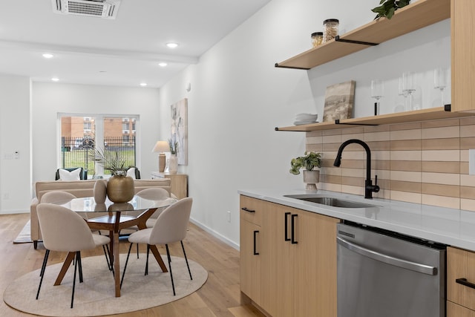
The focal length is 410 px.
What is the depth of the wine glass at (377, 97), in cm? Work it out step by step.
Endpoints: (377, 79), (377, 115)
Real size ≈ 20.5 cm
Apparent size = 115 - 79 = 36 px
Distance = focal length × real size / apparent size = 410 × 20.5 / 36 = 233.5 cm
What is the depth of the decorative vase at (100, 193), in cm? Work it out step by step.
Endpoints: (100, 179), (99, 204)
Real size ≈ 20.6 cm
Apparent size = √((100 - 99)² + (204 - 179)²) = 25 px
Distance = focal length × real size / apparent size = 410 × 20.6 / 25 = 337.8 cm
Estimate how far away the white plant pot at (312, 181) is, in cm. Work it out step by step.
Endpoints: (312, 170), (312, 191)
Real size ≈ 15.6 cm
Apparent size = 191 - 170 = 21 px
Distance = focal length × real size / apparent size = 410 × 15.6 / 21 = 304.6 cm
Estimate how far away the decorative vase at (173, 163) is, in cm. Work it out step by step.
Endpoints: (173, 154), (173, 174)
Real size ≈ 34.1 cm
Apparent size = 174 - 154 = 20 px
Distance = focal length × real size / apparent size = 410 × 34.1 / 20 = 699.0 cm
